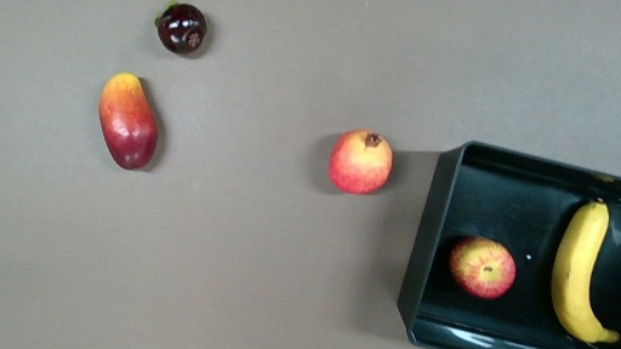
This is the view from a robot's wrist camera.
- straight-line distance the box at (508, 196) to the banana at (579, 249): 10 centimetres
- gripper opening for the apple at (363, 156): 7 centimetres
